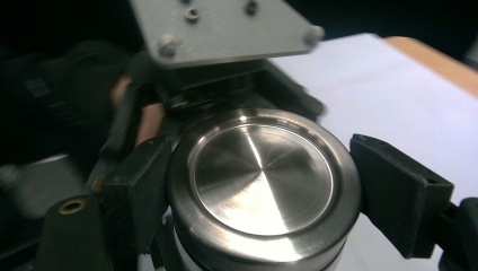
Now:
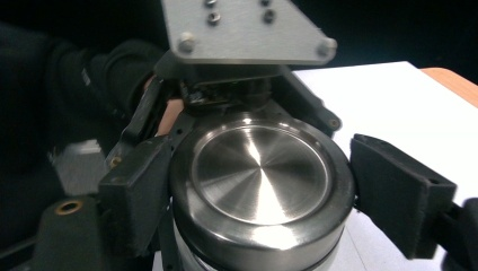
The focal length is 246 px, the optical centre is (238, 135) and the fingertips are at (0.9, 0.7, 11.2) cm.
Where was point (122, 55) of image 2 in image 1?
[80, 60]
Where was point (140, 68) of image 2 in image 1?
[102, 72]
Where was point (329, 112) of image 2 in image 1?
[312, 98]
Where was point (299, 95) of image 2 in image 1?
[283, 86]
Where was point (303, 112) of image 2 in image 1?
[288, 102]
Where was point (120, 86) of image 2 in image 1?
[83, 94]
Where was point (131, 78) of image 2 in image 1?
[94, 84]
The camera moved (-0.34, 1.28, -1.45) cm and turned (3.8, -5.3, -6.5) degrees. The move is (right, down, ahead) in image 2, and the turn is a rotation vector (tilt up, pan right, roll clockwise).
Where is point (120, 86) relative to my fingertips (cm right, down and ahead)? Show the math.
Match in image 1: (83, 94)
Lens distortion: small
Corrected for the turn = (83, 94) rotated by (-3.8, 5.3, 6.5) degrees = (119, 97)
Shift in y = 97 - 86 = 11 px
Pixels from centre = 97 - 135 = -38 px
Depth = (focal length * move down - pixels from centre * move ahead) / shift = (246 * 1.28 - (-38) * (-1.45)) / 11 = (314.88 - 55.1) / 11 = 259.78 / 11 = 23.6 cm
Right of the camera ≈ -11.5 cm
Down from the camera ≈ -4.7 cm
Offset = (right, down, depth) - fingertips = (-11.5, -4.7, 23.6) - (0.9, 0.7, 11.2) = (-12.4, -5.4, 12.4) cm
Would the fingertips close on that exact spot? no
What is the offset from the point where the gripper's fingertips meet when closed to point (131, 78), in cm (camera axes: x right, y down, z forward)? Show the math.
Match in image 1: (94, 84)
Lens distortion: small
Corrected for the turn = (94, 84) rotated by (-3.8, 5.3, 6.5) degrees = (130, 89)
Shift in y = 89 - 78 = 11 px
Pixels from centre = 89 - 135 = -46 px
Depth = (focal length * move down - pixels from centre * move ahead) / shift = (246 * 1.28 - (-46) * (-1.45)) / 11 = (314.88 - 66.7) / 11 = 248.18 / 11 = 22.6 cm
Right of the camera = (x - centre x) * depth / focal length = (131 - 238) * 22.6 / 246 = -9.8 cm
Down from the camera = (y - centre y) * depth / focal length = (78 - 135) * 22.6 / 246 = -5.2 cm
Offset = (right, down, depth) - fingertips = (-9.8, -5.2, 22.6) - (0.9, 0.7, 11.2) = (-10.7, -5.9, 11.4) cm
Would the fingertips close on that exact spot? no
